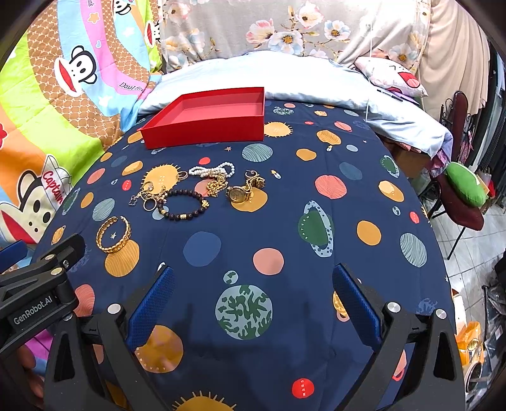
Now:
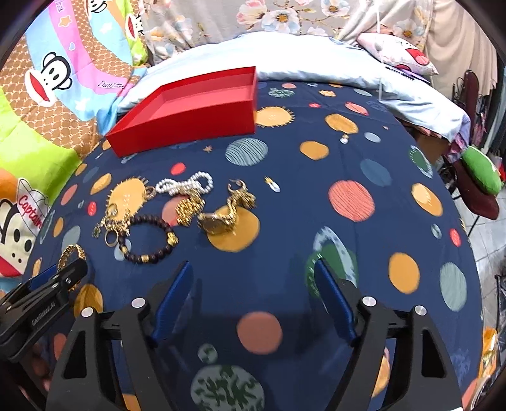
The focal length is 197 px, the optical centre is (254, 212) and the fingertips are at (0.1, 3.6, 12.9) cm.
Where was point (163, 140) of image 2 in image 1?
[188, 140]
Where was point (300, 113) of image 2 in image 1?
[298, 128]
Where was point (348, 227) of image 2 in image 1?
[327, 202]
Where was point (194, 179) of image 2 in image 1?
[221, 166]
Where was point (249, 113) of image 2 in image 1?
[260, 125]
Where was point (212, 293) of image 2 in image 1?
[235, 237]
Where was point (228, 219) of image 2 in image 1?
[248, 192]
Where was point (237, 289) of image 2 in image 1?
[253, 234]
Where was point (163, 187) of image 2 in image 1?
[195, 171]
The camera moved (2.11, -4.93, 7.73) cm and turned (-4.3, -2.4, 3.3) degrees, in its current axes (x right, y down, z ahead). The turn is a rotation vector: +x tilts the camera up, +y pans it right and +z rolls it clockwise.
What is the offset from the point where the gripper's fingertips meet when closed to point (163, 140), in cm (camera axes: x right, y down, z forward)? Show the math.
Match in image 1: (188, 140)
Lens distortion: too large to triangulate
Depth by eye ≈ 24.9 cm
Right of the camera ≈ -13.1 cm
Down from the camera ≈ -10.4 cm
Offset = (right, down, depth) - fingertips = (-13.1, -10.4, 24.9) - (0.1, 3.6, 12.9) = (-13.2, -14.0, 12.0) cm
Between the fingers? no
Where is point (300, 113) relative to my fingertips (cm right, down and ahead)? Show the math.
Match in image 1: (298, 128)
Lens distortion: too large to triangulate
Depth by eye ≈ 27.8 cm
Right of the camera ≈ 7.5 cm
Down from the camera ≈ -15.9 cm
Offset = (right, down, depth) - fingertips = (7.5, -15.9, 27.8) - (0.1, 3.6, 12.9) = (7.4, -19.5, 14.9) cm
Between the fingers? no
